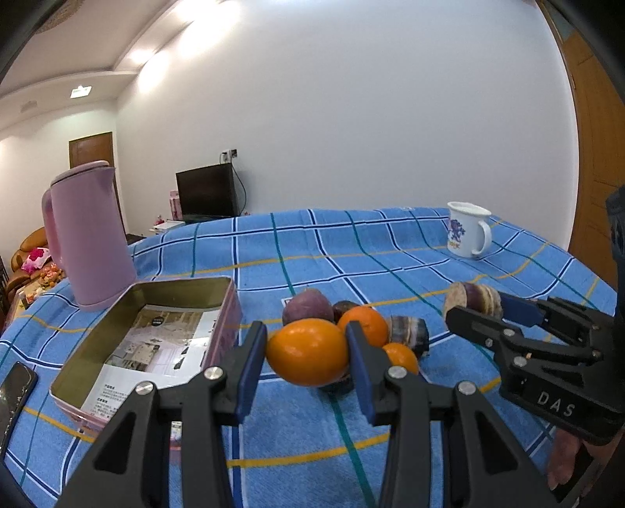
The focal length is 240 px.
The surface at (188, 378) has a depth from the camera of 0.184 m.
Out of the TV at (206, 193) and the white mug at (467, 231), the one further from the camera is the TV.
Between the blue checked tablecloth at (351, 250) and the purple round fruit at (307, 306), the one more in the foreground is the purple round fruit.
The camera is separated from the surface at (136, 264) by 0.404 m.
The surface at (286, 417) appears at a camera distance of 0.153 m.
